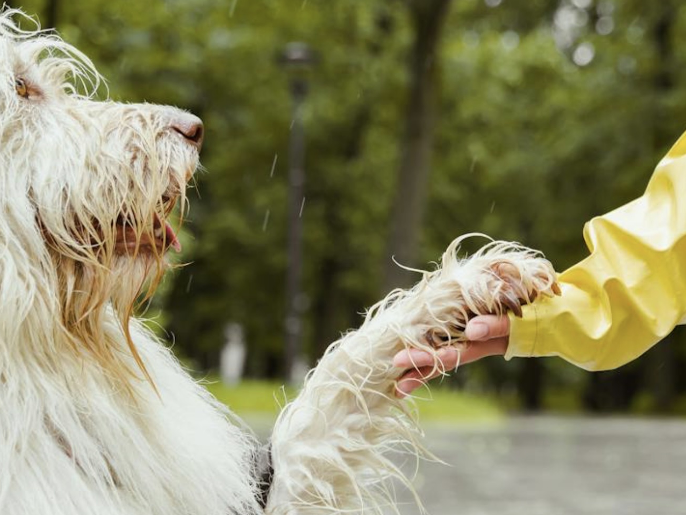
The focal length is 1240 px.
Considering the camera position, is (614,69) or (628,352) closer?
(628,352)

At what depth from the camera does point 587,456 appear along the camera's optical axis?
14845 millimetres

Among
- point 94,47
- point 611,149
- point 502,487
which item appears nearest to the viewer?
point 502,487

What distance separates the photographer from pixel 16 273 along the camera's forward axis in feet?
7.43

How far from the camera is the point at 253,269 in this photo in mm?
30481

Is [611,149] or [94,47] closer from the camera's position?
[94,47]

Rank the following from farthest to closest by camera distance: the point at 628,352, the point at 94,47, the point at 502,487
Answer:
the point at 94,47 → the point at 502,487 → the point at 628,352

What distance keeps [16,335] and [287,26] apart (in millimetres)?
23263

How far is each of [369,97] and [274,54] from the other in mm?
2450

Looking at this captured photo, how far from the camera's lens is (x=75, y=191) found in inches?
93.2

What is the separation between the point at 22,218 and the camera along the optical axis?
2.32m

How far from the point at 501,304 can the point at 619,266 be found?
22cm

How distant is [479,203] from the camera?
3277cm

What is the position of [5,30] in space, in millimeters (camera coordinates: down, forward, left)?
(-485, 2677, 721)

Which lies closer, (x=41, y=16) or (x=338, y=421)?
(x=338, y=421)

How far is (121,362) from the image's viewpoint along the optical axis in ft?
7.81

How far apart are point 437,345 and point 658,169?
52cm

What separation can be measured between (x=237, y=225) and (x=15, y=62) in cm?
2638

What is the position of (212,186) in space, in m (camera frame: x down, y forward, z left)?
(-1.72, 29.96, 3.14)

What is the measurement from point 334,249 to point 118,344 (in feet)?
90.8

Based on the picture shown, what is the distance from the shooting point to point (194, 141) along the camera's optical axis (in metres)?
2.49

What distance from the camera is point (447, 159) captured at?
30.8 meters

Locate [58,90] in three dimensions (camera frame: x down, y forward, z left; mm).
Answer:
(-345, 2585, 588)
